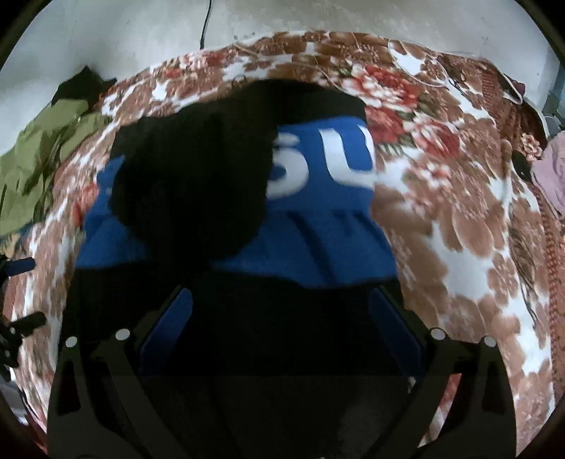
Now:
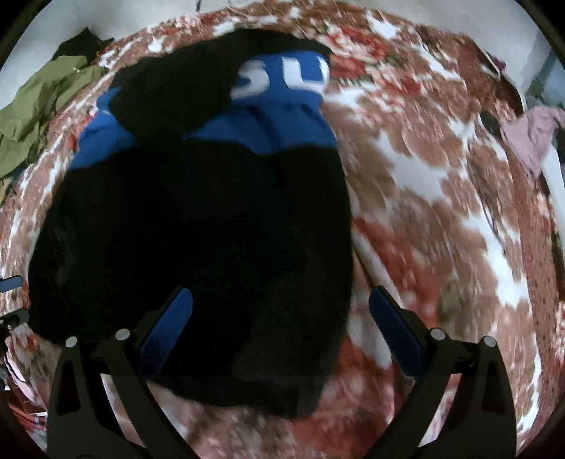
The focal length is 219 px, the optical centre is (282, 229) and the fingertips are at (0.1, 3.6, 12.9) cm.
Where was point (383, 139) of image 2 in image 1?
[436, 234]
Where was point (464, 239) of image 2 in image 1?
[502, 328]
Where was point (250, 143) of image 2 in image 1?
[296, 274]
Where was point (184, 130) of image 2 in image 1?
[213, 252]
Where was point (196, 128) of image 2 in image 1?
[229, 251]
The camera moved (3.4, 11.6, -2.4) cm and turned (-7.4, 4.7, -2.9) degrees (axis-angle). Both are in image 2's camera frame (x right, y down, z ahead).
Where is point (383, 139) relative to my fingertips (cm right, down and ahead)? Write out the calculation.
Match in image 1: (436, 234)
Lens distortion: too large to triangulate
Depth by eye ≈ 27.6 cm
Right of the camera ≈ 14.7 cm
Down from the camera ≈ -13.1 cm
From the fingertips = (right, down, depth) - fingertips = (14.7, -13.1, 27.6) - (0.1, 3.6, 12.9) = (14.6, -16.7, 14.7) cm
Between the fingers? no
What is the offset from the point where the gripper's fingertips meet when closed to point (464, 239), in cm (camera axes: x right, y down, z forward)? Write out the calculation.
Match in image 1: (502, 328)
Lens distortion: too large to triangulate
Depth by eye ≈ 21.7 cm
Right of the camera ≈ 24.4 cm
Down from the camera ≈ 1.4 cm
From the fingertips = (right, down, depth) - fingertips = (24.4, 1.4, 21.7) - (0.1, 3.6, 12.9) = (24.3, -2.2, 8.8) cm
Between the fingers? no
